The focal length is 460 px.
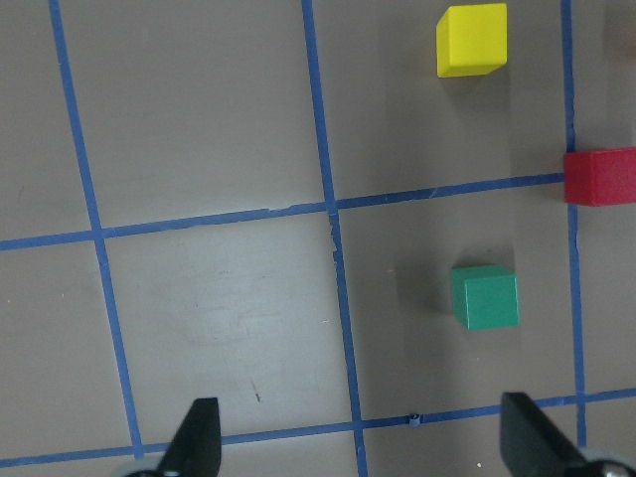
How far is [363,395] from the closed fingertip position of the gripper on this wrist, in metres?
0.348

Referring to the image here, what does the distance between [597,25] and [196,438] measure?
0.504m

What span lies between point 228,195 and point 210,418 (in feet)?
1.133

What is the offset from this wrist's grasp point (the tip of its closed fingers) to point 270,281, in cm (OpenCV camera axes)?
(-6.4, -1.5, 31.3)

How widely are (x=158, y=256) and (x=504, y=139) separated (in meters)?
0.364

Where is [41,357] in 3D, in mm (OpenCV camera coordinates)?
(-295, 123, 485)

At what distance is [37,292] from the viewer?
0.475 meters

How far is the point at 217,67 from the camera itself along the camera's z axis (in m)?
0.443

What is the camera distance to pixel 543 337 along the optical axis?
0.480 metres

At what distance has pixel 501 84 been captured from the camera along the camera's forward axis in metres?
0.445

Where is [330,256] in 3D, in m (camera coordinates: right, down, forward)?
(0.010, 0.017, 0.469)

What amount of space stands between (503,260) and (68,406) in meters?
0.483

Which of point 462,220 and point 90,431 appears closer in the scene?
point 462,220

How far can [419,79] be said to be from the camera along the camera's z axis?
0.444 m

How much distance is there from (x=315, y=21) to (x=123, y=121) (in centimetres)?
20.9

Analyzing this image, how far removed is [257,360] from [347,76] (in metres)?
0.302

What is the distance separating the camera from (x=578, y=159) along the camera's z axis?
427 millimetres

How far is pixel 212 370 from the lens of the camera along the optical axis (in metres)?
0.487

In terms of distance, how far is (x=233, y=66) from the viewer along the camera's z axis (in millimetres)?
442

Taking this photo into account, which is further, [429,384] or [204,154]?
[429,384]

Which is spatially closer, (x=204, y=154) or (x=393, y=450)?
(x=204, y=154)

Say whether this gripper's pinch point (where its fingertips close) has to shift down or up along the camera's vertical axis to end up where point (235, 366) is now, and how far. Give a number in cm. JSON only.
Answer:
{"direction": "down", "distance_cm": 7.5}

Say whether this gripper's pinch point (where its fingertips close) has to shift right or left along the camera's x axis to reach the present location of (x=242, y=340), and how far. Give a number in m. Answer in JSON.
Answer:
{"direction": "left", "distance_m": 0.094}

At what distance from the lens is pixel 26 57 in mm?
441

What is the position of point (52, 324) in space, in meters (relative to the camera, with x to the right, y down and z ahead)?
(-0.280, 0.088, 0.479)
